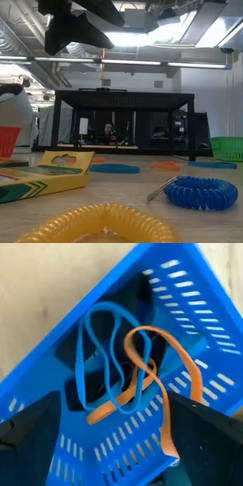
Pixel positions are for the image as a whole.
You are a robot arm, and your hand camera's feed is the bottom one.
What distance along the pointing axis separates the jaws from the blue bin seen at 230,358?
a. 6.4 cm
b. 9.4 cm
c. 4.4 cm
c
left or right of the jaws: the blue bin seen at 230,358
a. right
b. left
a
